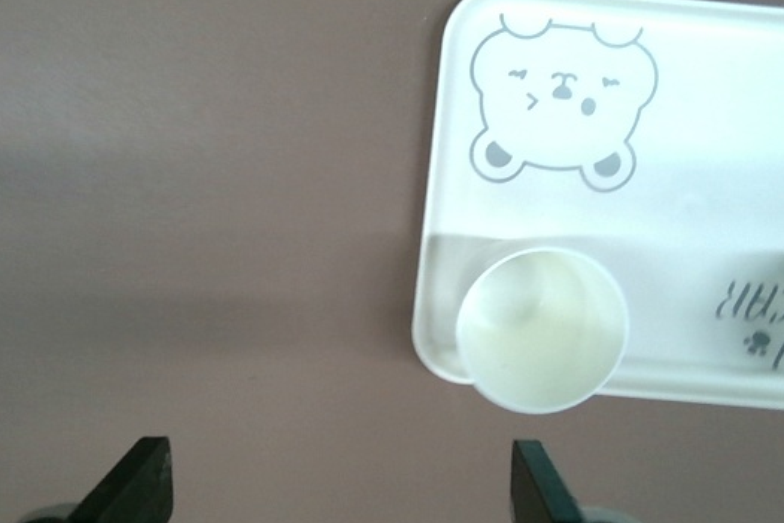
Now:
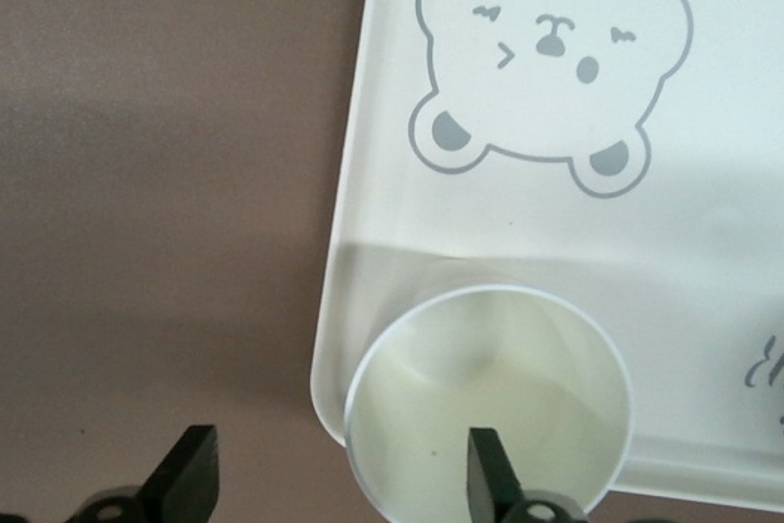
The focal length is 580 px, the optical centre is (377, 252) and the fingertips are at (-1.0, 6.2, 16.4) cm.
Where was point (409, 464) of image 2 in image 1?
[488, 374]
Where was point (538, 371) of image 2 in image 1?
[568, 315]
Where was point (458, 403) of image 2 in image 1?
[516, 338]
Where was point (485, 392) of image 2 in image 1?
[533, 332]
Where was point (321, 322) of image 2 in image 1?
[418, 290]
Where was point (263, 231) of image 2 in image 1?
[374, 231]
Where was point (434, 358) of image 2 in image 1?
[497, 309]
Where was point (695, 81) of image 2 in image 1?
[662, 109]
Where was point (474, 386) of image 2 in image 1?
[526, 328]
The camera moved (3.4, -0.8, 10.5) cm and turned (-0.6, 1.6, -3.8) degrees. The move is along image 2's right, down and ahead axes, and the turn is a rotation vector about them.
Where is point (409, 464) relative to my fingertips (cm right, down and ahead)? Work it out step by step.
Same point in image 1: (488, 374)
Lens distortion: small
With the camera's turn undone = (488, 374) rotated by (0.6, -1.6, 3.8) degrees = (463, 374)
Disparity in y = 374 - 464 = -90 px
Pixels from centre = 374 - 252 = 122 px
Depth = (focal length · move down - pixels from centre · move ahead) / disparity = (580 · (-0.8) - 122 · 10.5) / (-90) = (-464 - 1281) / (-90) = -1745 / (-90) = 19.4 cm
Right of the camera = (x - centre x) · depth / focal length = (409 - 377) · 19.4 / 580 = 1.1 cm
Down from the camera = (y - centre y) · depth / focal length = (464 - 252) · 19.4 / 580 = 7.1 cm
Offset = (right, down, depth) - fingertips = (1.1, 7.1, 19.4) - (-1.0, 6.2, 16.4) = (2.1, 0.9, 3.0) cm
Between the fingers? no
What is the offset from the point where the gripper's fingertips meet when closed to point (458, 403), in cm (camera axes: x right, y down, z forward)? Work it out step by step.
Same point in image 1: (516, 338)
Lens distortion: small
With the camera's turn undone = (516, 338) rotated by (0.6, -1.6, 3.8) degrees = (493, 340)
Disparity in y = 340 - 403 = -63 px
Pixels from centre = 340 - 252 = 88 px
Depth = (focal length · move down - pixels from centre · move ahead) / disparity = (580 · (-0.8) - 88 · 10.5) / (-63) = (-464 - 924) / (-63) = -1388 / (-63) = 22.0 cm
Right of the camera = (x - centre x) · depth / focal length = (458 - 377) · 22.0 / 580 = 3.1 cm
Down from the camera = (y - centre y) · depth / focal length = (403 - 252) · 22.0 / 580 = 5.7 cm
Offset = (right, down, depth) - fingertips = (3.1, 5.7, 22.0) - (-1.0, 6.2, 16.4) = (4.1, -0.5, 5.6) cm
Between the fingers? no
